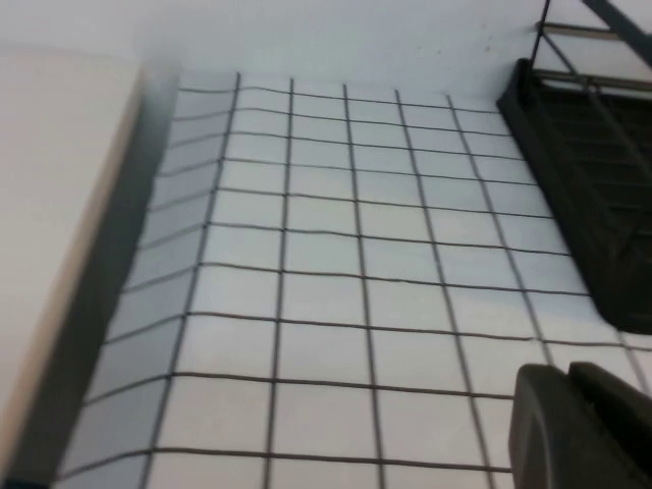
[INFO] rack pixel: (601,204)
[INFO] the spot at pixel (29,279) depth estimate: 36.5 cm.
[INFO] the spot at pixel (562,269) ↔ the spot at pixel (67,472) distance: 33.7 cm.
